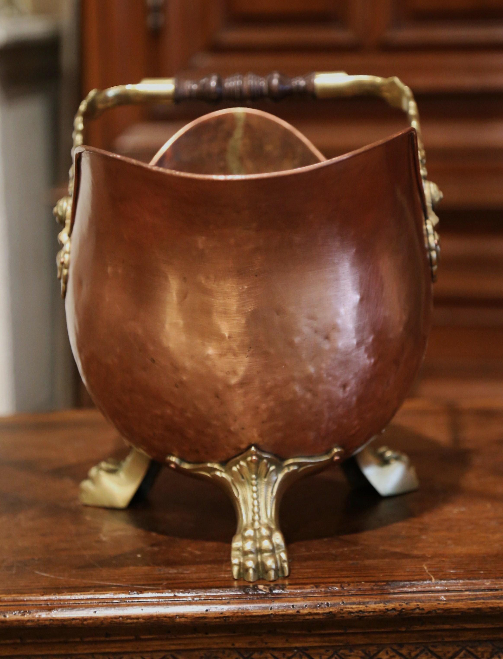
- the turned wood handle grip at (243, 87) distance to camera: 110.9 cm.
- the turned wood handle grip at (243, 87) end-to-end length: 12.3 cm.
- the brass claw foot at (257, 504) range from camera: 101.2 cm.
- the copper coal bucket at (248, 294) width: 29.4 cm.
